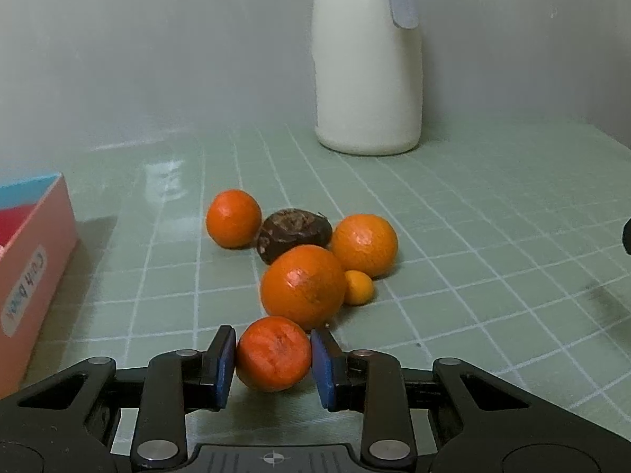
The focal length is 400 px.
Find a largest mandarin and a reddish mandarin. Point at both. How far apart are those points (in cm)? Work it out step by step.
Largest mandarin: at (304, 287), depth ≈ 17.6 cm
Reddish mandarin: at (273, 354), depth ≈ 13.5 cm
Gap across the image ≈ 2.3 cm
Depth gap = 17.6 − 13.5 = 4.1 cm
Straight-line distance = √(gap across the image² + depth gap²) = √(2.3² + 4.1²) = 4.7 cm
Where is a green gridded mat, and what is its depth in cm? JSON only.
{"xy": [513, 246], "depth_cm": 24.8}
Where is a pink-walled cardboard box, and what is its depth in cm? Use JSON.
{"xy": [26, 283], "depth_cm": 19.4}
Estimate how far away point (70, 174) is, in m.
0.46
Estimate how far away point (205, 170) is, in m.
0.42
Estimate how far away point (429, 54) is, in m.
0.49
